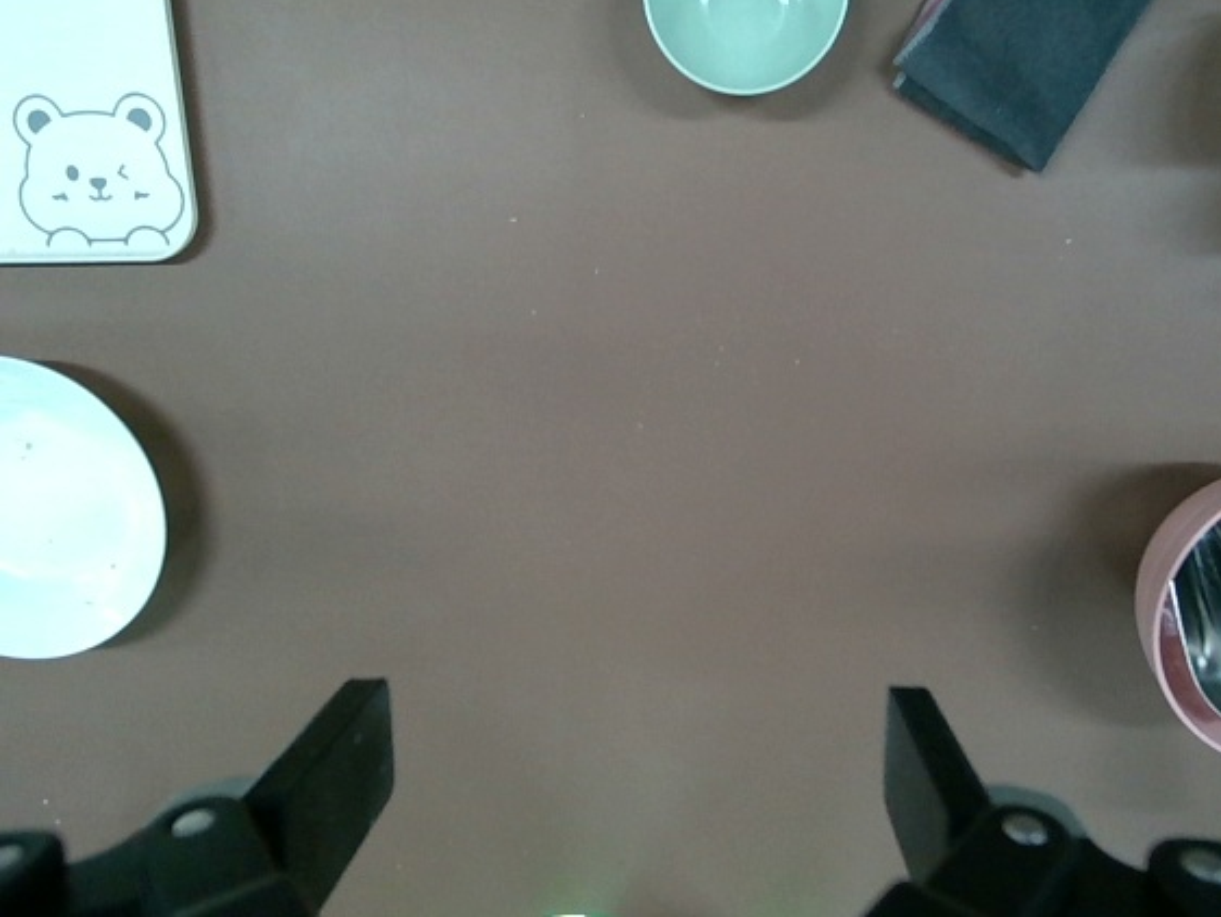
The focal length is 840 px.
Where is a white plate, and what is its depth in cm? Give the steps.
Position in the image: (79, 492)
Endpoints: (82, 387), (82, 650)
Size in pixels = 650 - 387 = 263 px
Real size ≈ 19.6 cm
Depth = focal length · real size / size in pixels = 840 · 19.6 / 263 = 62.6 cm
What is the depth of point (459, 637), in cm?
63.1
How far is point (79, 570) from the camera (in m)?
0.624
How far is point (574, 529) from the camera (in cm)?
61.1
